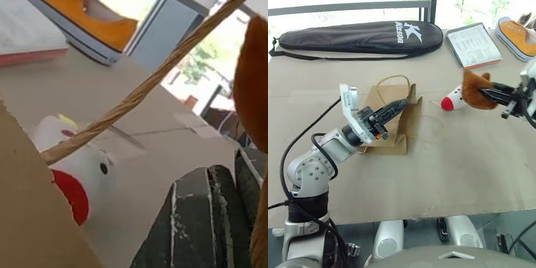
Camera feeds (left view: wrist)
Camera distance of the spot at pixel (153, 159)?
about 52.0 centimetres

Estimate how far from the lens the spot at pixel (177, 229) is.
about 6.7 centimetres

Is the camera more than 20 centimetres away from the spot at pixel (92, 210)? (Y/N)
Y

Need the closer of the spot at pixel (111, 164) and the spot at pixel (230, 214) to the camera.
the spot at pixel (230, 214)

